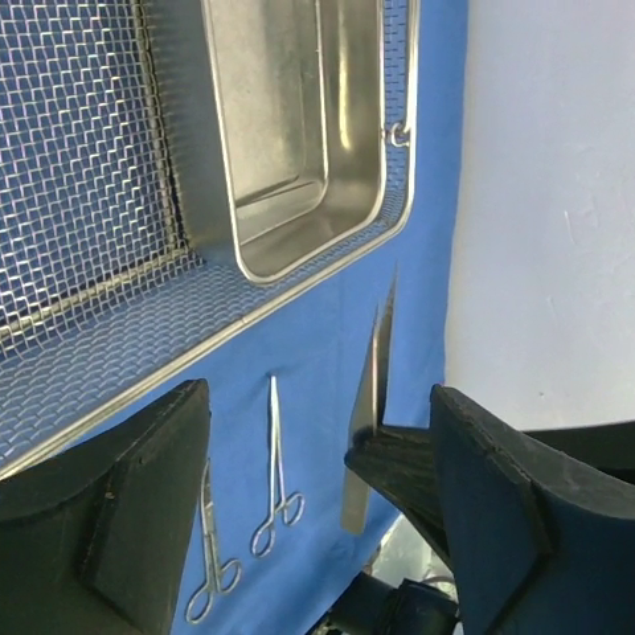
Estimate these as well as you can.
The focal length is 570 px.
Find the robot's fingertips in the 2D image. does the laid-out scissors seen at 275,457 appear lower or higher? Lower
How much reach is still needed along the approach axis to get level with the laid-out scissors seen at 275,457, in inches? 5.0in
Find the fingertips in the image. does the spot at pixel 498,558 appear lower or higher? Lower
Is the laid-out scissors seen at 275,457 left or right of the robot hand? Left
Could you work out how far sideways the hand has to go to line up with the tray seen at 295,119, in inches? Left: 0.7in
